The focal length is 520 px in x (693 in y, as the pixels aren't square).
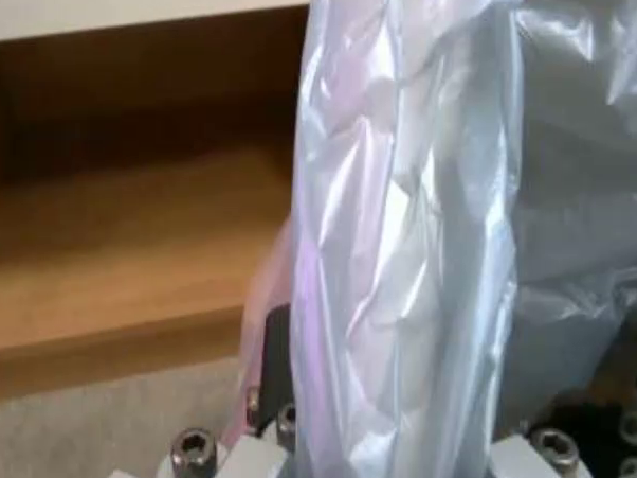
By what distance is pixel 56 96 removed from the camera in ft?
2.160

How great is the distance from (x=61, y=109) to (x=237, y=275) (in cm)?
33.6

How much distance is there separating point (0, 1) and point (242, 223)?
289 millimetres

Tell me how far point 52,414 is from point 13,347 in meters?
0.069

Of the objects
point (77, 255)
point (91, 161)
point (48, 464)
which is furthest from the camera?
point (91, 161)

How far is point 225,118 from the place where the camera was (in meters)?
0.681

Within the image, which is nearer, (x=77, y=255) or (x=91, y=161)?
(x=77, y=255)

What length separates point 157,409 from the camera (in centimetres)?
49.8

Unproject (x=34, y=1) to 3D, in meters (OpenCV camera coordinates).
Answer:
(-0.174, -0.109, 0.314)

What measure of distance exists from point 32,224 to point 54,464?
0.203 meters

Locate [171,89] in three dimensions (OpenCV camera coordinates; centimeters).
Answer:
(-19.5, -14.8, 69.1)

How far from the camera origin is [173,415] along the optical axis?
493mm

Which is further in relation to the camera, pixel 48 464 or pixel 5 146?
pixel 5 146

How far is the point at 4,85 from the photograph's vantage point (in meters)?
0.633

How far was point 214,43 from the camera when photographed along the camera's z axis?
67.4 centimetres

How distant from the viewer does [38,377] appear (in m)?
0.491

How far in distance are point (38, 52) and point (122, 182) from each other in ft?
0.550

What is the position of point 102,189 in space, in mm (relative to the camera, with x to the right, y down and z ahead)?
(-249, -43, 589)

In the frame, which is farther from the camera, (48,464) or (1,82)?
(1,82)

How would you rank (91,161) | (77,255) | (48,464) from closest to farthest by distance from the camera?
(48,464)
(77,255)
(91,161)

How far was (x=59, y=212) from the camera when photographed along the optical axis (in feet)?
1.848

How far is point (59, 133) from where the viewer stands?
65.4cm

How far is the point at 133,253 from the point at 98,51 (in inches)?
9.18
